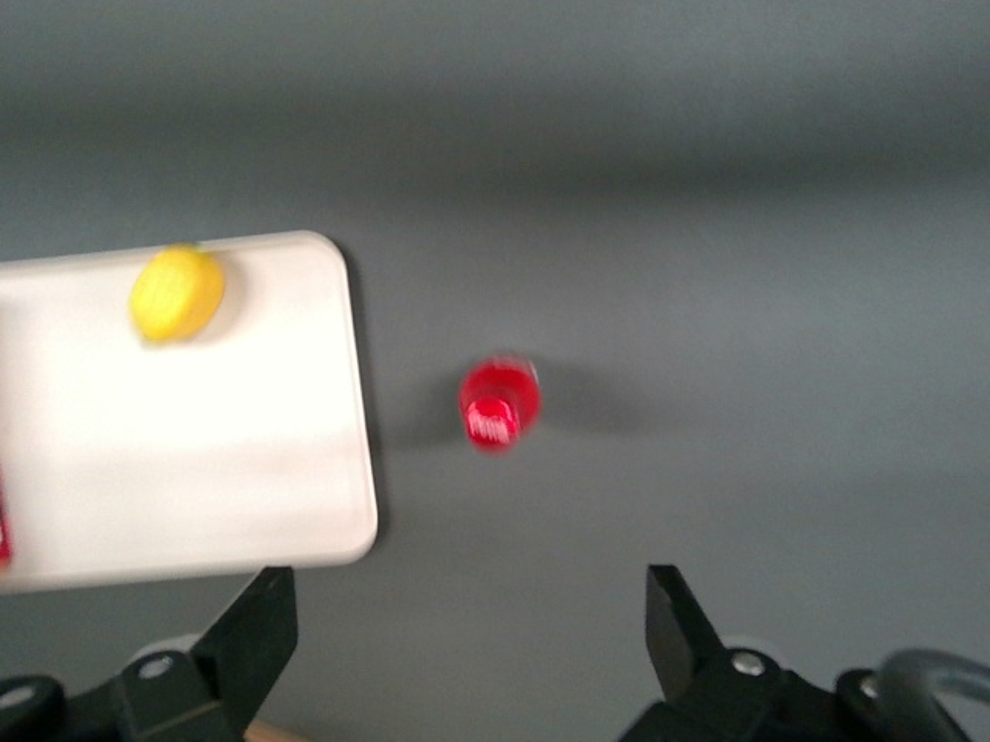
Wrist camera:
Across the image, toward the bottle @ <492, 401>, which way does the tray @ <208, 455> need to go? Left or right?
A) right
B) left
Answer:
A
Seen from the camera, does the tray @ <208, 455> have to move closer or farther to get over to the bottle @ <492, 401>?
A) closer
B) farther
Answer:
A
